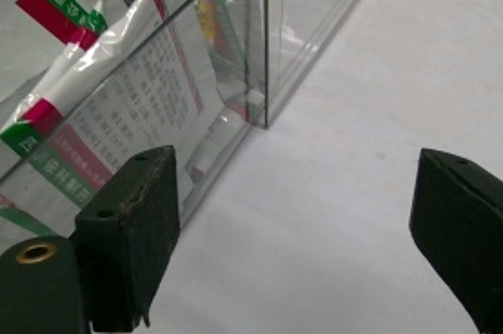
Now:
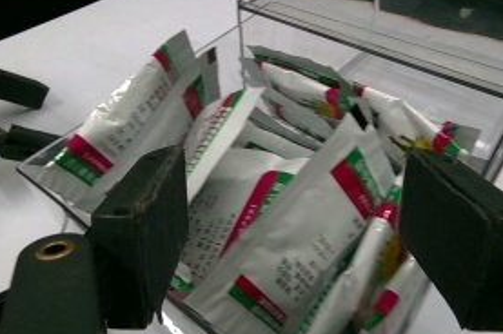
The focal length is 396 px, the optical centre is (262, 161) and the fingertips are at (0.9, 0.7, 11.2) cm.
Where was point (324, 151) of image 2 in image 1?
out of view
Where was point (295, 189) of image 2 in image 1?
out of view
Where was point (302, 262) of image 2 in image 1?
[5, 108]
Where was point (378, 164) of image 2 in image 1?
out of view
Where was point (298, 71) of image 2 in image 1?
out of view
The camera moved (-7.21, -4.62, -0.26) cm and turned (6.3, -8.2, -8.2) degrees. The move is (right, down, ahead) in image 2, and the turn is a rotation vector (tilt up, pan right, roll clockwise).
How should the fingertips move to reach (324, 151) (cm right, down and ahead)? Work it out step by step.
Match in image 1: out of view, so can't triangulate
Depth by eye ≈ 13.0 cm
Right of the camera = (x - centre x) · depth / focal length = (324 - 262) · 13.0 / 396 = 2.0 cm
Down from the camera = (y - centre y) · depth / focal length = (151 - 161) · 13.0 / 396 = -0.3 cm
From the fingertips = (right, down, depth) - fingertips = (2.0, -0.3, 13.0) - (0.9, 0.7, 11.2) = (1.1, -1.0, 1.8) cm
Between the fingers? no
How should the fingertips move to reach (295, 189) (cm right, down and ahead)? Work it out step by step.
Match in image 1: out of view, so can't triangulate
Depth by eye ≈ 12.7 cm
Right of the camera = (x - centre x) · depth / focal length = (295 - 262) · 12.7 / 396 = 1.1 cm
Down from the camera = (y - centre y) · depth / focal length = (189 - 161) · 12.7 / 396 = 0.9 cm
From the fingertips = (right, down, depth) - fingertips = (1.1, 0.9, 12.7) - (0.9, 0.7, 11.2) = (0.2, 0.2, 1.5) cm
Between the fingers? maybe
